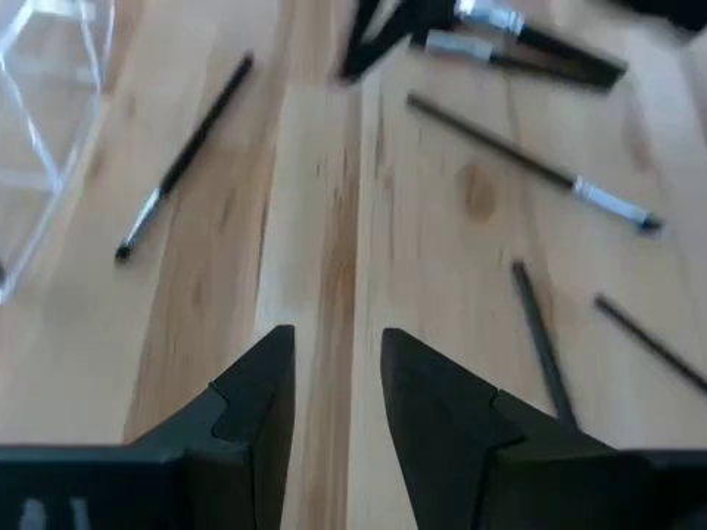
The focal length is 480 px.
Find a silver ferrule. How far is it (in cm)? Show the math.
Position in the image: (586, 190)
Opposite edges: (574, 184), (643, 220)
Size in pixels = sqrt((643 - 574)^2 + (220 - 184)^2) = 78 px
Actual size ≈ 4.1 cm
Distance = focal length * actual size / size in pixels = 480 * 4.1 / 78 = 25.2 cm
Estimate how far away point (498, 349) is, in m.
0.22
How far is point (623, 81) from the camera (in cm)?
30.6
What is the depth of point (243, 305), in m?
0.21
